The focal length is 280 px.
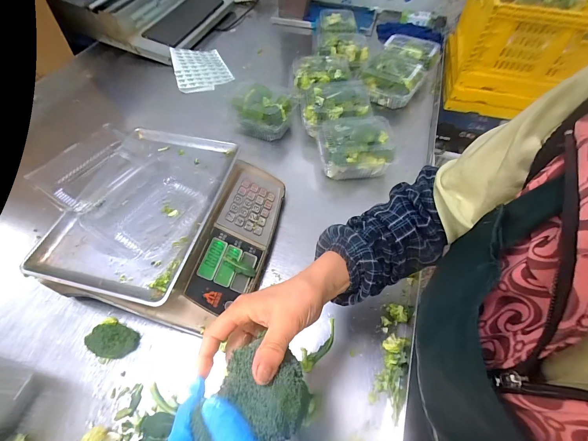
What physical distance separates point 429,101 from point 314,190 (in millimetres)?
505

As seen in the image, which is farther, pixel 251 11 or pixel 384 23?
pixel 251 11

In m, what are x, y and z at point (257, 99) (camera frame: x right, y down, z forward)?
(-0.090, -0.295, 0.693)

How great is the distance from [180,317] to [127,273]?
4.15 inches

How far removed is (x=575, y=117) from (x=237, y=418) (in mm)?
307

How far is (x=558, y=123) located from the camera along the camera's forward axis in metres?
0.19

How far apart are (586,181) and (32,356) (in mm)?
704

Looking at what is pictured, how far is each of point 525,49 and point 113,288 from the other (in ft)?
3.81

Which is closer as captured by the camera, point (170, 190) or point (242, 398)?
point (242, 398)

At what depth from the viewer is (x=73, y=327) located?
1.625 ft

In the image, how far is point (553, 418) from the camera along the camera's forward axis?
14.2cm

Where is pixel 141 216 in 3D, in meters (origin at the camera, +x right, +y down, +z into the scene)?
(-0.265, -0.006, 0.493)

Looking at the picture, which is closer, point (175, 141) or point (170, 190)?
point (170, 190)

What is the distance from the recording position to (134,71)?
103.8 cm

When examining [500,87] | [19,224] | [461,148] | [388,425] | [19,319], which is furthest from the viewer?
[461,148]

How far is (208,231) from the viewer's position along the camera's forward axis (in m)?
0.50

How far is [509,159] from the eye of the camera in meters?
0.22

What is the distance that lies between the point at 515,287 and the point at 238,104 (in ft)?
2.18

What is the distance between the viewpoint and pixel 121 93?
1055 mm

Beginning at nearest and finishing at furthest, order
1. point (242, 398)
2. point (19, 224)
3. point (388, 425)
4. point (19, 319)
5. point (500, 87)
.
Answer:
point (242, 398) < point (388, 425) < point (19, 319) < point (19, 224) < point (500, 87)

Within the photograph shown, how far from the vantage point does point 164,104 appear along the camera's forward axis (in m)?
0.93

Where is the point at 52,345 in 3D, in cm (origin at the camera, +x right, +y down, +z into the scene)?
(-40.5, 21.0, 47.7)

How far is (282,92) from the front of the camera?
0.77 meters
